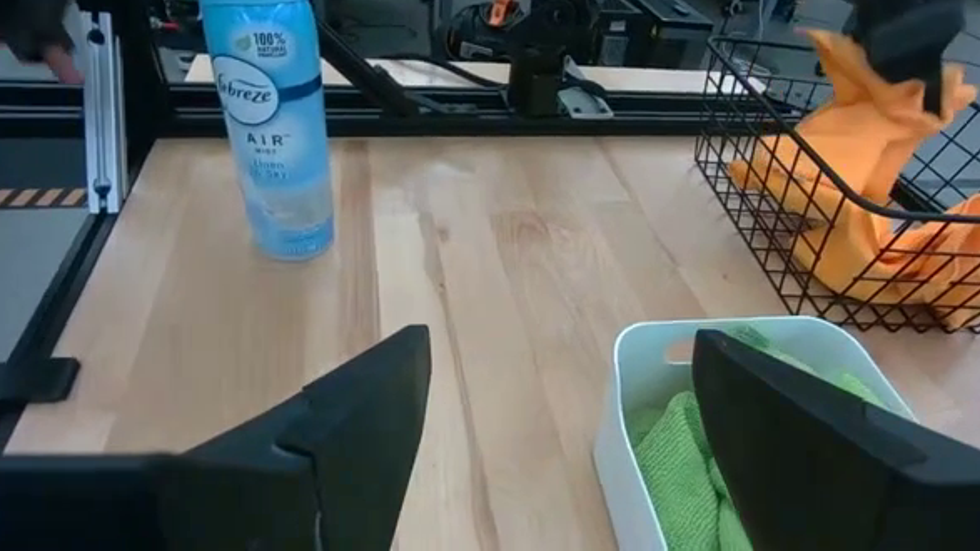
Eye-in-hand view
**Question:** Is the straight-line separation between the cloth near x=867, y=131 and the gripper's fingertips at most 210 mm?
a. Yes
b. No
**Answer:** b. No

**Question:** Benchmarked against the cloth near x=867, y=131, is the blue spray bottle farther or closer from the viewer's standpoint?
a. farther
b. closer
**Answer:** b. closer

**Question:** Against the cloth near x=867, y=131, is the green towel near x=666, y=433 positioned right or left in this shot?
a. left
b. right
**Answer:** a. left

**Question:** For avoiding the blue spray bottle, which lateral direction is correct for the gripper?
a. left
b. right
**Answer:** b. right

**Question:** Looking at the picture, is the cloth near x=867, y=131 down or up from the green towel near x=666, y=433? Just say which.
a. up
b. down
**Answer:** a. up

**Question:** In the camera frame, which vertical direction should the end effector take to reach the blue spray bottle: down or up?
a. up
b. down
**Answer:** a. up

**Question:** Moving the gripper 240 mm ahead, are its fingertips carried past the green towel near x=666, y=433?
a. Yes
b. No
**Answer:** a. Yes

